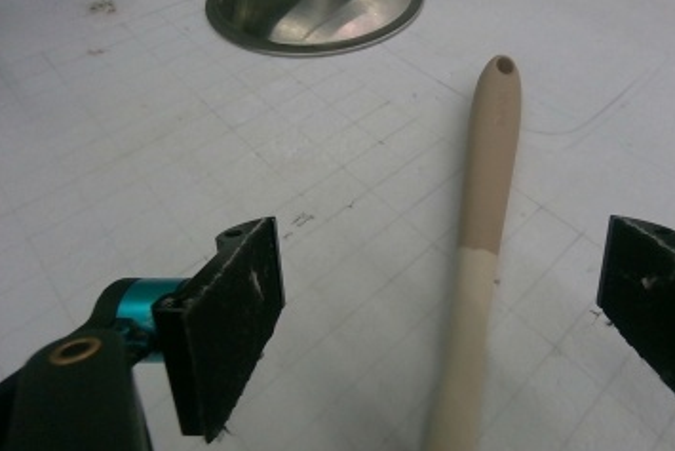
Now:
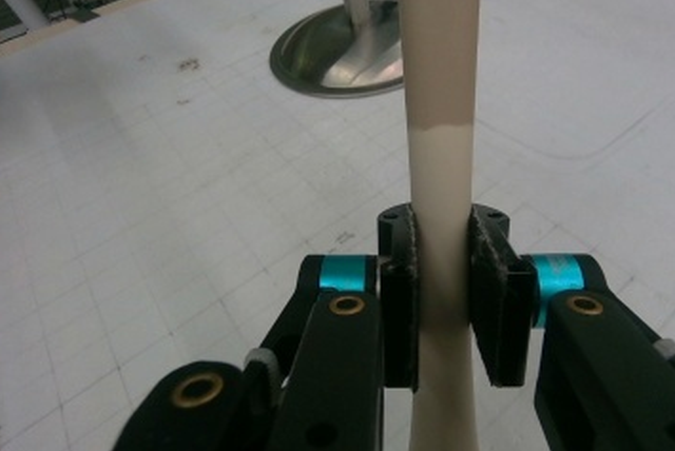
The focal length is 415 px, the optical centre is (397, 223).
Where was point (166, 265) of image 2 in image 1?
[75, 253]
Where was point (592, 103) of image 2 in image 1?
[570, 75]
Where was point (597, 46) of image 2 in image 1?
[572, 15]
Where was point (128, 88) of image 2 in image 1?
[19, 30]
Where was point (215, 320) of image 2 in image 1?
hidden
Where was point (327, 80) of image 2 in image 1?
[277, 35]
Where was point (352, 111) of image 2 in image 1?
[307, 72]
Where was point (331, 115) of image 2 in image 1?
[282, 75]
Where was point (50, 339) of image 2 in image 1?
out of view
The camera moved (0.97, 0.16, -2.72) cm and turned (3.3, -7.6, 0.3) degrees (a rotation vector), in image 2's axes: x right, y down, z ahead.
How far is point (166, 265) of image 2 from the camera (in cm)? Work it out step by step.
Match in image 1: (75, 253)
Lens distortion: small
Corrected for the turn = (75, 253) rotated by (-3.3, 7.6, -0.3) degrees = (154, 275)
Parallax in x = 154 - 166 = -12 px
Pixels from centre = 154 - 397 = -243 px
Depth = (focal length × move right - pixels from centre × move ahead) / parallax = (415 × 0.97 - (-243) × (-2.72)) / (-12) = (402.55 - 660.96) / (-12) = -258.41 / (-12) = 21.5 cm
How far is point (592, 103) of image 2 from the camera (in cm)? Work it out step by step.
Match in image 1: (570, 75)
Lens distortion: small
Corrected for the turn = (570, 75) rotated by (-3.3, 7.6, -0.3) degrees = (634, 91)
Parallax in x = 634 - 592 = 42 px
Pixels from centre = 634 - 397 = 237 px
Depth = (focal length × move right - pixels from centre × move ahead) / parallax = (415 × 0.97 - 237 × (-2.72)) / 42 = (402.55 - (-644.64)) / 42 = 1047.19 / 42 = 24.9 cm
